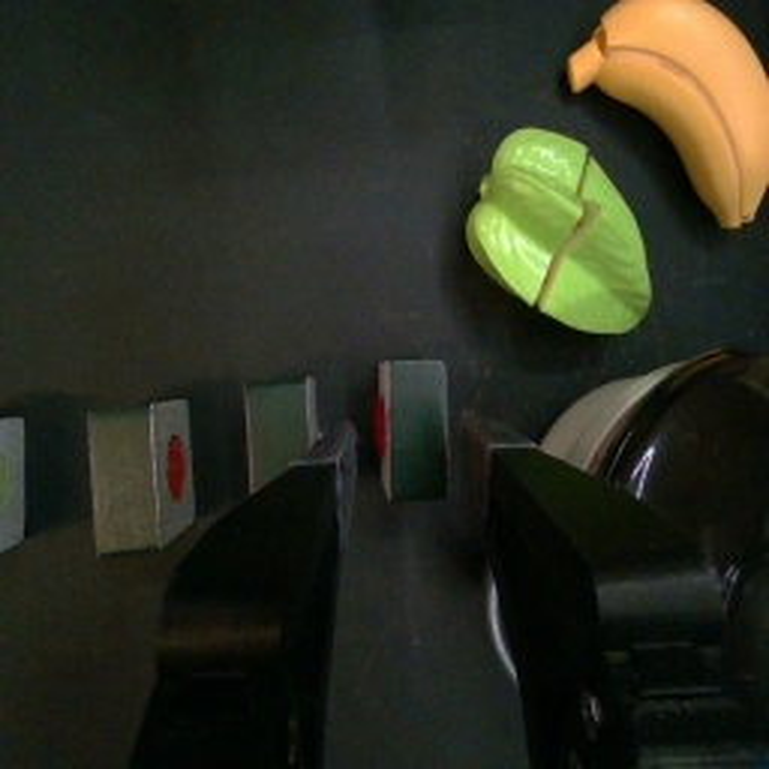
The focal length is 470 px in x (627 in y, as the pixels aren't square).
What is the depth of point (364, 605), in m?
0.204
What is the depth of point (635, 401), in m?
0.151
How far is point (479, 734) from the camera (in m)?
0.206
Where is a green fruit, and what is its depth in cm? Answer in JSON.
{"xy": [548, 226], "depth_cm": 17.3}
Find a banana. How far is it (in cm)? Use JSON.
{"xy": [686, 64], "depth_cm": 19.1}
